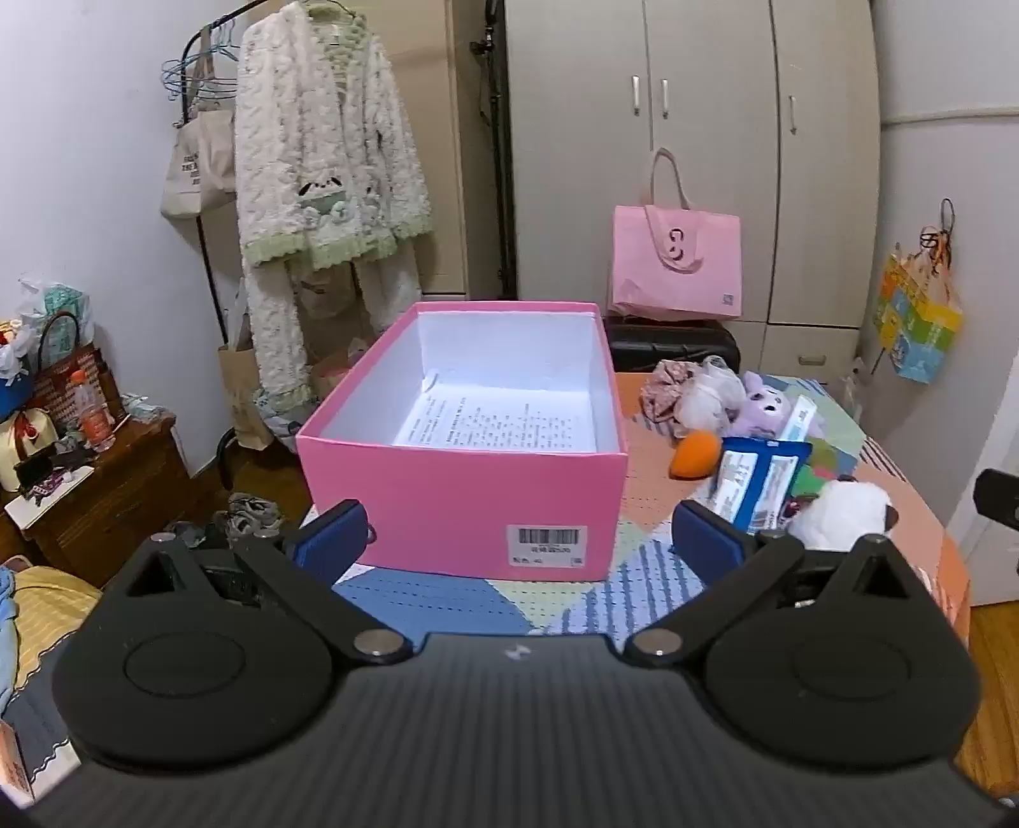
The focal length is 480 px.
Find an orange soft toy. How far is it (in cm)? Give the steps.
Location: (698, 452)
Edge pixels: (688, 479), (706, 430)
Size in the image = √((706 − 688)² + (479 − 430)²) = 52 px
Real size ≈ 4.6 cm
Depth = focal length × real size / size in the image = 480 × 4.6 / 52 = 42.5 cm
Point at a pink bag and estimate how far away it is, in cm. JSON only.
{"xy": [677, 263], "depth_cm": 103.7}
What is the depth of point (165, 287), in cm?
110.9
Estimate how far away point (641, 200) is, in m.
1.087
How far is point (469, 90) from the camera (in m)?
1.169
